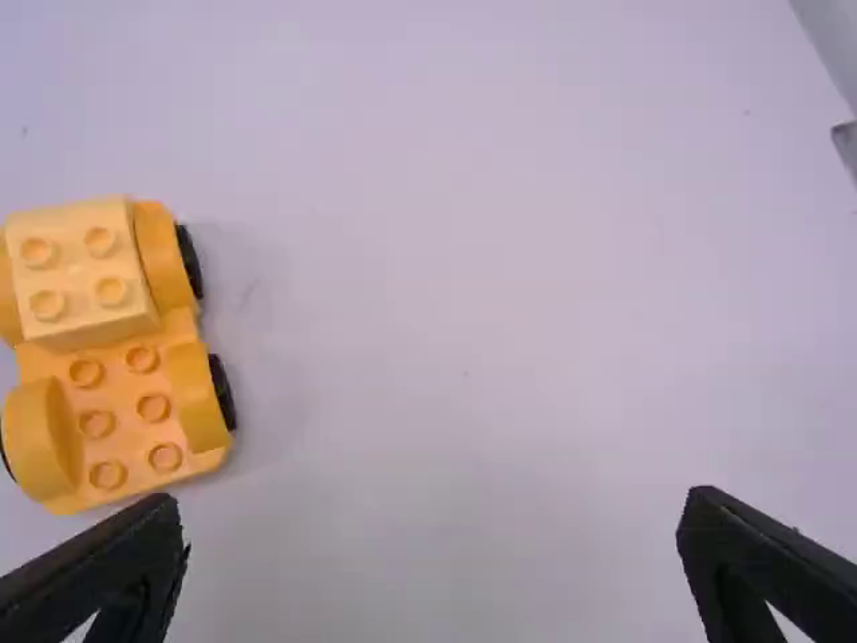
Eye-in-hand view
Input: Forward gap along the approach axis between gripper tips and the pale yellow block near [83, 275]? Tell me briefly.
Output: Something like 7.1 cm.
Input: Give the two-axis move, ignoring depth, that centers the gripper on the pale yellow block near [83, 275]. Reply in plain English.
Output: Needs 10.1 cm to the left and 2.1 cm up to point at the pale yellow block near [83, 275].
